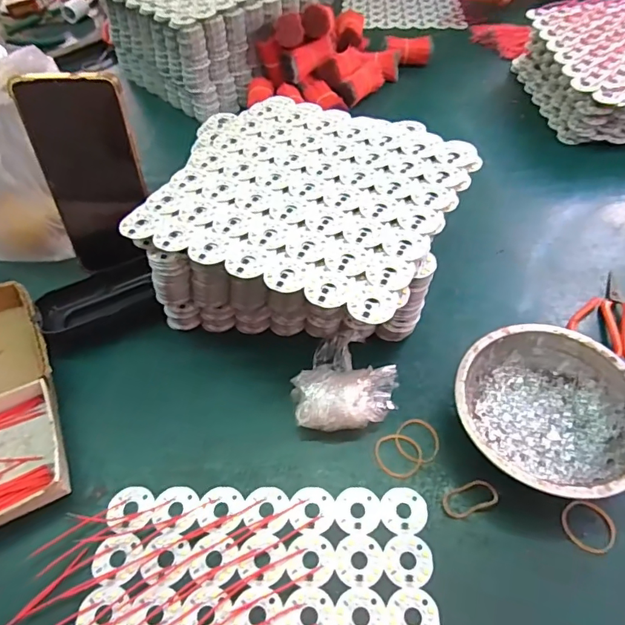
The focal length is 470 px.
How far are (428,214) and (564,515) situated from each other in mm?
229

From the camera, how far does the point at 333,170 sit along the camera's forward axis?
38.8cm

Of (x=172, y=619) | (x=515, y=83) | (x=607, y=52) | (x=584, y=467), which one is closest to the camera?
(x=172, y=619)

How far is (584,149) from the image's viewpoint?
55.5 cm

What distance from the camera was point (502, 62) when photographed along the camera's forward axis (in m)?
0.684

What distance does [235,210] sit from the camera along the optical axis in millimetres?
360

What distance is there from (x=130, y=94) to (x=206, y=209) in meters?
0.435

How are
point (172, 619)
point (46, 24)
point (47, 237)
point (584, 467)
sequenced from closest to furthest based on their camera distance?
point (172, 619)
point (584, 467)
point (47, 237)
point (46, 24)

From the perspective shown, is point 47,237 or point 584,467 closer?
point 584,467

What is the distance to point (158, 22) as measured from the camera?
56.6 centimetres

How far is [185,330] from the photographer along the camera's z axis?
41.4 centimetres

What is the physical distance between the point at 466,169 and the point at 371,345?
16.6 centimetres

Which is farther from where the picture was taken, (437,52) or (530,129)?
(437,52)

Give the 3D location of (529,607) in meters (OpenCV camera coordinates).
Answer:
(0.131, 0.177, 0.270)

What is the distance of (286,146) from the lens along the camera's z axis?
412 mm

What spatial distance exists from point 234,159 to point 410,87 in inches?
14.99

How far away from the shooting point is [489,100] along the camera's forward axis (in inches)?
24.95

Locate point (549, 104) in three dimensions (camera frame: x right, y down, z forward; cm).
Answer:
(30.3, -26.4, 59.8)

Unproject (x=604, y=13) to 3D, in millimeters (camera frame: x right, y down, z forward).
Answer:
(374, -382, 603)

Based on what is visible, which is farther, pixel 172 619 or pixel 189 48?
pixel 189 48

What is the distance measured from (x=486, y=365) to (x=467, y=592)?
156 mm

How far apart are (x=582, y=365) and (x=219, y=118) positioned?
0.398 m

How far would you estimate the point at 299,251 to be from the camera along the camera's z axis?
0.330 metres
